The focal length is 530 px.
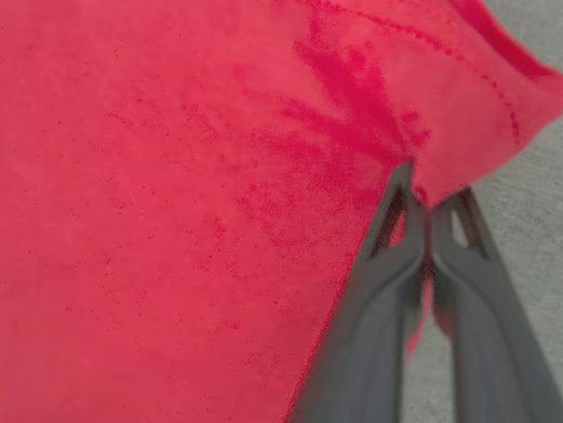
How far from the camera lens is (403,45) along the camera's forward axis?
0.457 ft

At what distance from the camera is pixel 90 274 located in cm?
17.9

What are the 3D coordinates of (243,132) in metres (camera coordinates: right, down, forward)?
(-0.011, -0.024, 0.165)

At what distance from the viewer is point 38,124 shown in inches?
6.91

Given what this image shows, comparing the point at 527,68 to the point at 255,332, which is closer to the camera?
the point at 527,68

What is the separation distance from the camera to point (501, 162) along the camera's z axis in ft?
0.46

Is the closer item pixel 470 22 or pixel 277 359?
pixel 470 22

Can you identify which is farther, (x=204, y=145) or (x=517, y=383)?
(x=204, y=145)

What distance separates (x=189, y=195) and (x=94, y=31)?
56 mm

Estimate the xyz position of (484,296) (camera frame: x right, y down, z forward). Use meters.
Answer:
(0.027, 0.012, 0.070)

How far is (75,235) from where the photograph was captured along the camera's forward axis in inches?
7.02

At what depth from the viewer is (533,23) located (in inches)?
5.80

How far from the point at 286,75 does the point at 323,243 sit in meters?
0.05

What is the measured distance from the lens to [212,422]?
0.17 m

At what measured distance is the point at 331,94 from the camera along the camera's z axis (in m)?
0.15

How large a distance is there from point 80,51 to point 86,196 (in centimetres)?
4.3

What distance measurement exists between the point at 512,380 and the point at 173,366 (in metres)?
0.13

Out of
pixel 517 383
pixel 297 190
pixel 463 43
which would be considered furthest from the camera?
pixel 297 190

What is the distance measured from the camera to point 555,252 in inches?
6.04

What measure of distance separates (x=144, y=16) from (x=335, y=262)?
0.303ft

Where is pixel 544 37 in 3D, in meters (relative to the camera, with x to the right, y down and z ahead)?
(0.080, -0.054, 0.147)

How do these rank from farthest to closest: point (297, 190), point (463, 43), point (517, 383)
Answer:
point (297, 190), point (463, 43), point (517, 383)

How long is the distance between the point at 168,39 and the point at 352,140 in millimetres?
62
